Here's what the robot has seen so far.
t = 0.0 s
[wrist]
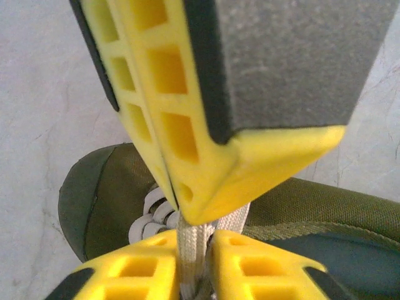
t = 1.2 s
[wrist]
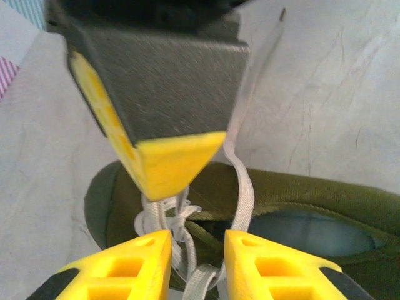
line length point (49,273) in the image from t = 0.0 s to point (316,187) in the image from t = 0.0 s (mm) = 222
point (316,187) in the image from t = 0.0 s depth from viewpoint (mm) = 126
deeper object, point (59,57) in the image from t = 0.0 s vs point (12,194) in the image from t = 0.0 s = point (59,57) in the image from t = 0.0 s
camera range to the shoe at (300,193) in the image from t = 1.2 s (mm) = 142
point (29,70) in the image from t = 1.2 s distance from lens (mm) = 453
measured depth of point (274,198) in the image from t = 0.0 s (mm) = 126
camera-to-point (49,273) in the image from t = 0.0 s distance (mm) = 208
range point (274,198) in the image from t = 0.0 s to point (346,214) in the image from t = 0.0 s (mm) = 33
